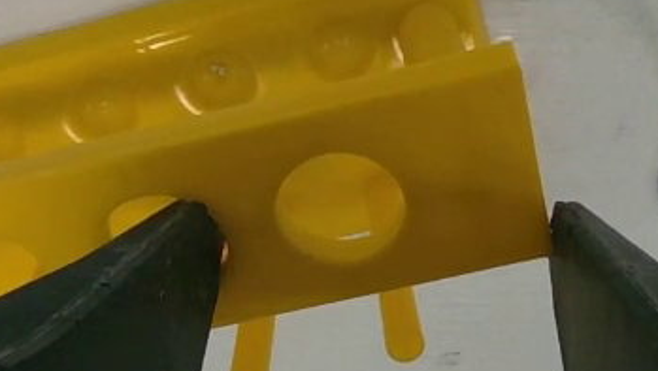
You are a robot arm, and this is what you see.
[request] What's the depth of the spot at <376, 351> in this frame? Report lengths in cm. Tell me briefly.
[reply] Maybe 27.2 cm.
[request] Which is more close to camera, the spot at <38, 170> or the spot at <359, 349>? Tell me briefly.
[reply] I'd say the spot at <38, 170>.
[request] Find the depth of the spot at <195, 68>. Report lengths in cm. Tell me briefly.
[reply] Looks like 20.4 cm.
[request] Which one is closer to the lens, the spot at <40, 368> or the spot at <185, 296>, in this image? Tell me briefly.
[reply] Looks like the spot at <40, 368>.
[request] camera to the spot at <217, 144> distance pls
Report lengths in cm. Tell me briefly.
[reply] Roughly 13.8 cm.
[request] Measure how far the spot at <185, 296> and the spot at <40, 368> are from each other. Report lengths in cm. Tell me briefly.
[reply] Best guess: 4.7 cm.
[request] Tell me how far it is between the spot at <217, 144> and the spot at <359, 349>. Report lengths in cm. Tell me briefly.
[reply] 14.9 cm
